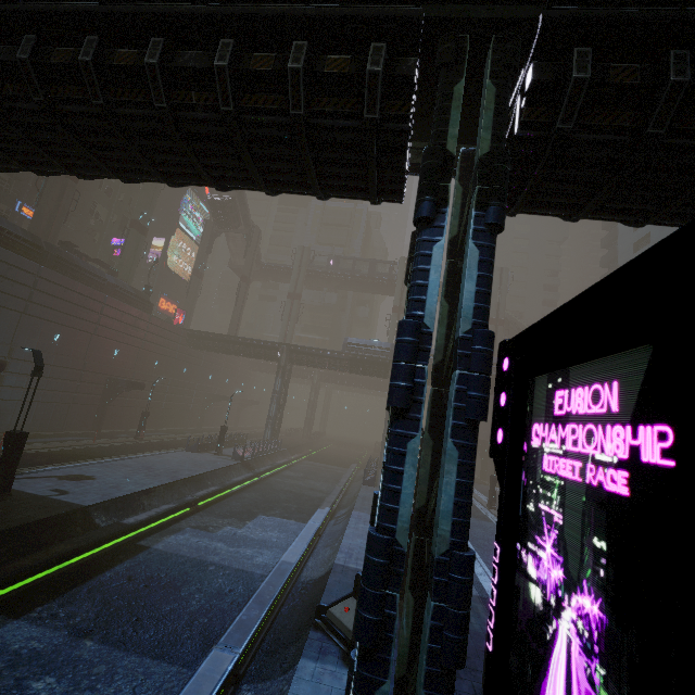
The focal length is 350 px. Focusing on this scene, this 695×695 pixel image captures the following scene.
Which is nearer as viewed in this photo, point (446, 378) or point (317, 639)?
point (446, 378)

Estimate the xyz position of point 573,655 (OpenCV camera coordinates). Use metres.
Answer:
(1.12, 1.52, 1.72)

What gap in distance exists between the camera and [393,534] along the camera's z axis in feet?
15.2

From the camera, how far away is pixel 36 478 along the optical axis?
15953 mm

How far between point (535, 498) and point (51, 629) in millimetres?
12028

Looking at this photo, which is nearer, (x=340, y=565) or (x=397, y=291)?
(x=340, y=565)

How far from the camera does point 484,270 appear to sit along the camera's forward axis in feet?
17.2

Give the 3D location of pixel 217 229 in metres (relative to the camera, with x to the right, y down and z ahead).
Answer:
(-19.55, -17.75, 52.34)

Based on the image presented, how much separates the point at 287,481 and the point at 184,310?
30465mm

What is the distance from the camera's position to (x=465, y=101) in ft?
24.5

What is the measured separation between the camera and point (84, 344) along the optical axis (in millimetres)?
29422

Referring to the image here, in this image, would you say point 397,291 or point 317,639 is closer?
point 317,639

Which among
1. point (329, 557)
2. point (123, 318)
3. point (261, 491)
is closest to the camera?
point (329, 557)

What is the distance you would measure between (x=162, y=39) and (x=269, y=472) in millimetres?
29551

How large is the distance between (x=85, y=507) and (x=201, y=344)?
102 feet

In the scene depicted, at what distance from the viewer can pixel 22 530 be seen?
11.2 metres

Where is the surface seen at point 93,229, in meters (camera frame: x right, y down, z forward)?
(-29.96, -13.92, 41.06)

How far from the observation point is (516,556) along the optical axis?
252 centimetres

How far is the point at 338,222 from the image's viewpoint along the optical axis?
7131 centimetres

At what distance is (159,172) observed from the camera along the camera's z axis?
28.3 ft

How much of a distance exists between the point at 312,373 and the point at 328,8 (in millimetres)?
56690

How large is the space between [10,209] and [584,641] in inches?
1850

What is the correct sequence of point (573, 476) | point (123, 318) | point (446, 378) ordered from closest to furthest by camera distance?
point (573, 476) → point (446, 378) → point (123, 318)
